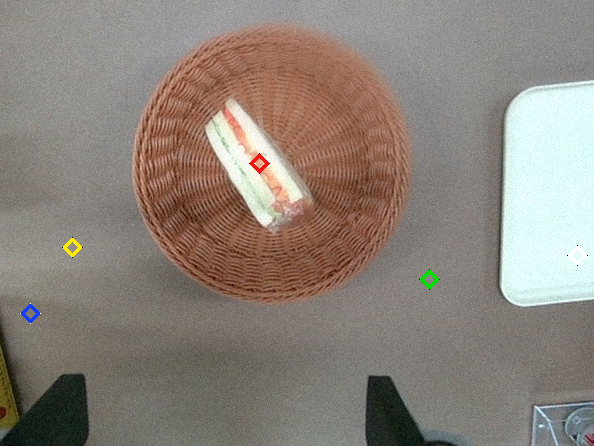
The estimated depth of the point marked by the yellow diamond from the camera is fifty-seven centimetres.
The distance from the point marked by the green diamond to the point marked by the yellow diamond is forty-four centimetres.
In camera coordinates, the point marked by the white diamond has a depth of sixty-one centimetres.
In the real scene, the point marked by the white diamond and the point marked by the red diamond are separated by forty-two centimetres, point to point.
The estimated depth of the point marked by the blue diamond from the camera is fifty-eight centimetres.
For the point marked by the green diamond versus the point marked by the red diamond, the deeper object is the point marked by the green diamond.
